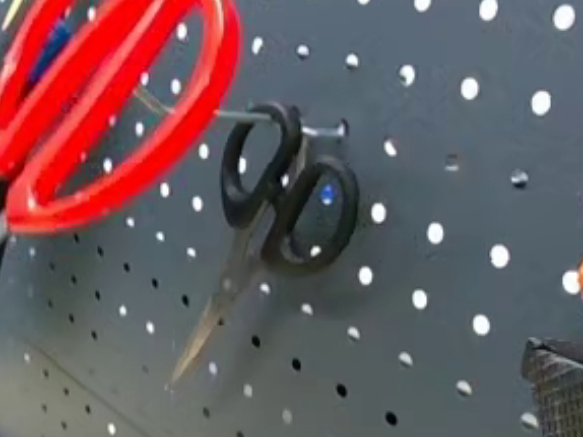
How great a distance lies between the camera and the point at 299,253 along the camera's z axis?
0.972ft

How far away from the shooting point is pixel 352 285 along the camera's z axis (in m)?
0.288

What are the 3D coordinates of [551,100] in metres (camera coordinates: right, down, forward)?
(0.071, -0.032, 0.236)

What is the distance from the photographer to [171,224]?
13.85 inches

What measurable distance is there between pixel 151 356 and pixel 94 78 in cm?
19.8

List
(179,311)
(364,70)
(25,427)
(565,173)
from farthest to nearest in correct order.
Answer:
1. (25,427)
2. (179,311)
3. (364,70)
4. (565,173)

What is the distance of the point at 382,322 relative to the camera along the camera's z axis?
11.04 inches

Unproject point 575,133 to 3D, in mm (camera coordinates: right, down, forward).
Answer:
(76, -23, 233)

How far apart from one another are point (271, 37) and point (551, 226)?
0.123 meters

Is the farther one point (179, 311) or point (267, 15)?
point (179, 311)

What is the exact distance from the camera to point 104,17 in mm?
213

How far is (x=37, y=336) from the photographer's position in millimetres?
466

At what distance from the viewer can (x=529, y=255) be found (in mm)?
244

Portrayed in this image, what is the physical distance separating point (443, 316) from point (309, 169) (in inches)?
2.68

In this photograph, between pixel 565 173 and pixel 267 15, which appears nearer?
pixel 565 173

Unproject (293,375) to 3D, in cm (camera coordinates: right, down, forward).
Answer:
(0.1, 6.1, 31.2)

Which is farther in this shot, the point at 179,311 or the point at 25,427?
the point at 25,427

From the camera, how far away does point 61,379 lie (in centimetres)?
45.0

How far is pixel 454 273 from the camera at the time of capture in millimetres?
260

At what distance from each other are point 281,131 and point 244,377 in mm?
107

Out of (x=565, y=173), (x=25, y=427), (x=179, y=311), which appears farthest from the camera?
(x=25, y=427)

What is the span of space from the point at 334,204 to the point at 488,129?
6.1cm

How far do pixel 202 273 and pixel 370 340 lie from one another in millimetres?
89
